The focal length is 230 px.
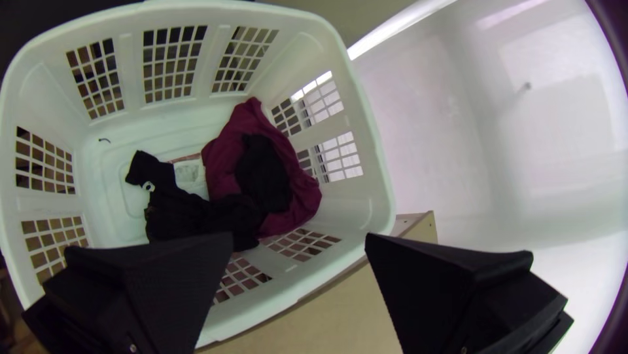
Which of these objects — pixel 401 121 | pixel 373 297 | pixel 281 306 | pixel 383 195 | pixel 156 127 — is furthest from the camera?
pixel 401 121

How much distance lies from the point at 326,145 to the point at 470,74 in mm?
335

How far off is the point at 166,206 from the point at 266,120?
0.291 meters

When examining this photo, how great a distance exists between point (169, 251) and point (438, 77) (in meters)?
0.510

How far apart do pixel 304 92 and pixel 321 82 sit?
4.9 centimetres

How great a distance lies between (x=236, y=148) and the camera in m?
0.466

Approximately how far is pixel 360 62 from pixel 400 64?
0.395 feet

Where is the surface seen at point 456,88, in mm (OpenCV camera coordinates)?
(317, -185, 343)

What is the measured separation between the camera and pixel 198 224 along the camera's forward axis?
0.392 m

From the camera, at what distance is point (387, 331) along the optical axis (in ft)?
0.999

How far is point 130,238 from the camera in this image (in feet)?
1.136

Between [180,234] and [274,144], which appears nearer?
[180,234]

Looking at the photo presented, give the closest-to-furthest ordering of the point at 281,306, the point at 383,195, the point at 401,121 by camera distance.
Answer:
the point at 281,306, the point at 383,195, the point at 401,121

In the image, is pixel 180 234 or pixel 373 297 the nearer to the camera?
pixel 373 297

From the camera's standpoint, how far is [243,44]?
0.333 metres

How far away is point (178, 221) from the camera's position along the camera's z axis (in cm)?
37.7

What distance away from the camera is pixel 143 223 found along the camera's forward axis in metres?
0.367

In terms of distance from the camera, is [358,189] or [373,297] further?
[358,189]

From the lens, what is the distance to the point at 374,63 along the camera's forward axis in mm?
485

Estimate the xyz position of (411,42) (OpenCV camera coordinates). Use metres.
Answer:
(0.251, -0.307, 0.384)

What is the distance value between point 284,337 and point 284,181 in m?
0.305

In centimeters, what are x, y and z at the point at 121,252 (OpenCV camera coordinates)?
(-5.2, 2.1, 4.9)

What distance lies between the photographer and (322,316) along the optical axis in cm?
24.7
